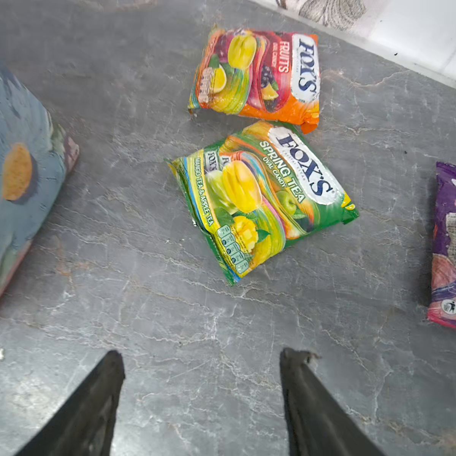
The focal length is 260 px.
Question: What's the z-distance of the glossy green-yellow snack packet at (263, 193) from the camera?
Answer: Somewhere near 243 millimetres.

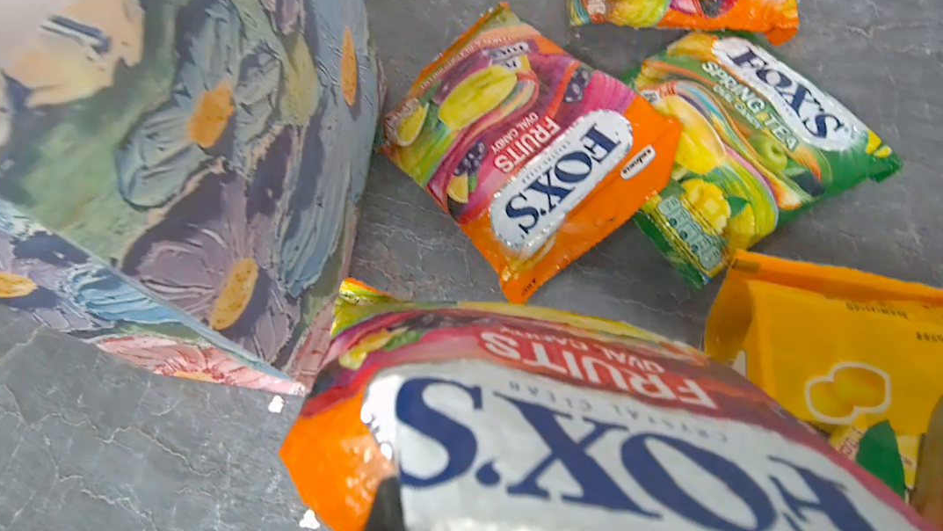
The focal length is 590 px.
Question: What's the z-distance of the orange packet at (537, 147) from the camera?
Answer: Somewhere near 344 millimetres.

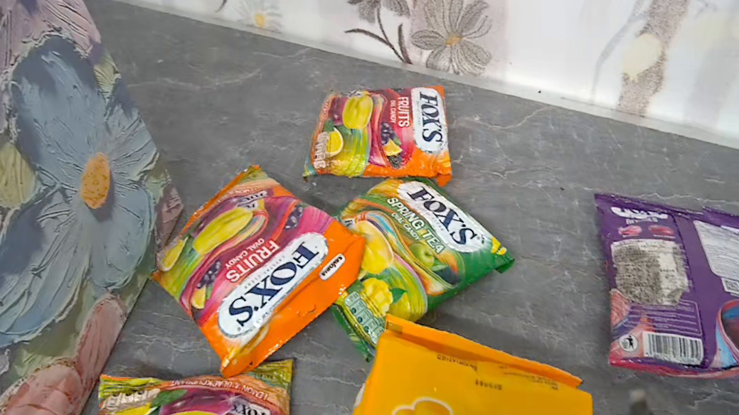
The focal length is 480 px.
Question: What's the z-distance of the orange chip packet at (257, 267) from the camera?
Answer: Somewhere near 369 millimetres.

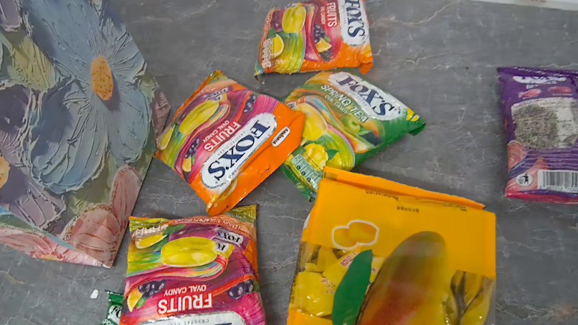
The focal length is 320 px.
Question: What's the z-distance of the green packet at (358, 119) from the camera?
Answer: Somewhere near 332 millimetres.

